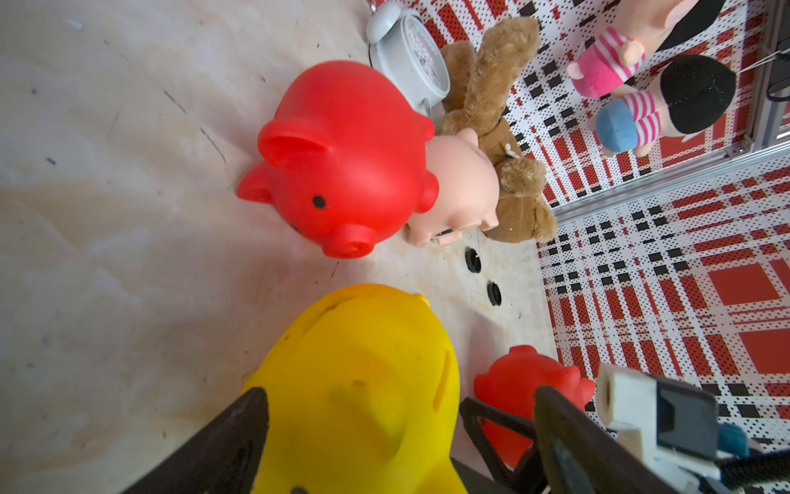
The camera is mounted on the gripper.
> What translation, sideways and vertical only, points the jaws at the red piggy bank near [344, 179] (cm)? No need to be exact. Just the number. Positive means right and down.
(-3, -5)
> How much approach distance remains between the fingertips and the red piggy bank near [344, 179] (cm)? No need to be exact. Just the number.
8
